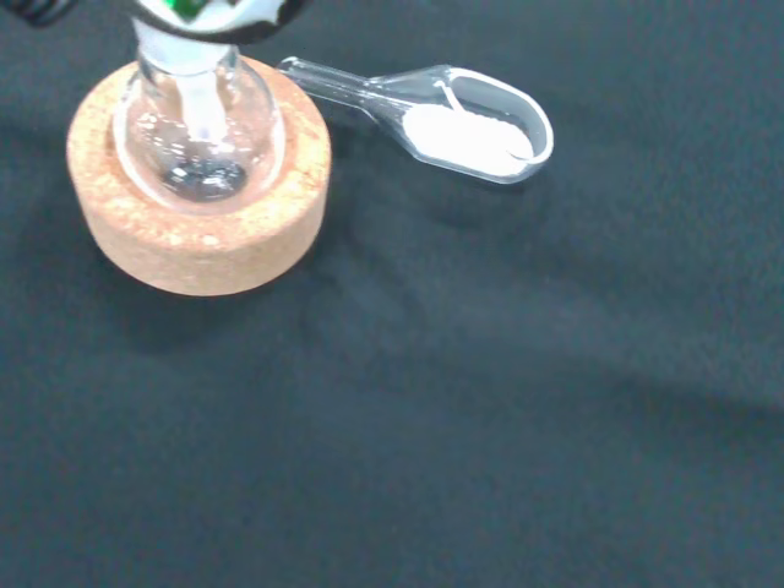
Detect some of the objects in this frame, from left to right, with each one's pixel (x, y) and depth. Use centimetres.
- cork ring stand: [165, 249], 21.5 cm
- round-bottom glass flask: [197, 130], 21.5 cm
- clear weighing scoop: [459, 120], 28.0 cm
- white powder: [485, 145], 27.9 cm

